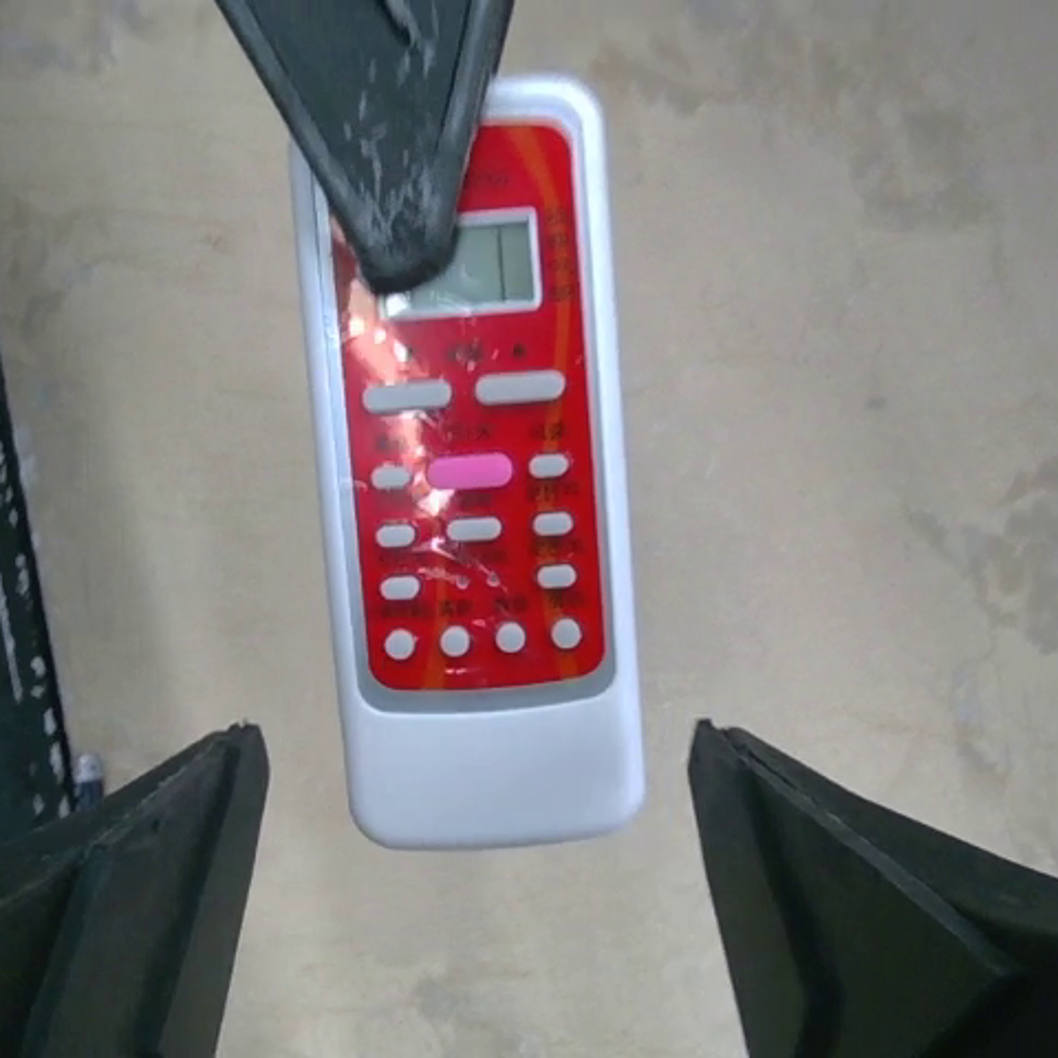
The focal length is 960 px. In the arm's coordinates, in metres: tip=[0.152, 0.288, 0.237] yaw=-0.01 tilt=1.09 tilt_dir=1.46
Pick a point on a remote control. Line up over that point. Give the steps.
Remote control: at (463, 369)
Going straight down, the gripper lands at: (458, 723)
Offset right in the picture ≈ -0.003 m
Offset up in the picture ≈ 0.057 m
Picture right, in the arm's axes = (cos(yaw), sin(yaw)) = (cos(-0.01), sin(-0.01)) = (1.000, -0.010)
Picture up, in the arm's axes = (-sin(yaw), cos(yaw)) = (0.010, 1.000)
Move = offset right × picture right + offset up × picture up = -0.003 × (1.000, -0.010) + 0.057 × (0.010, 1.000) = (-0.002, 0.057) m
Target = tip + move = (0.152, 0.288) + (-0.002, 0.057) = (0.150, 0.345) m
Length of the move = √((-0.002)² + 0.057²) = 0.057 m
Lined up to begin with (within 0.02 m)? 0.057 ≥ 0.02, so no
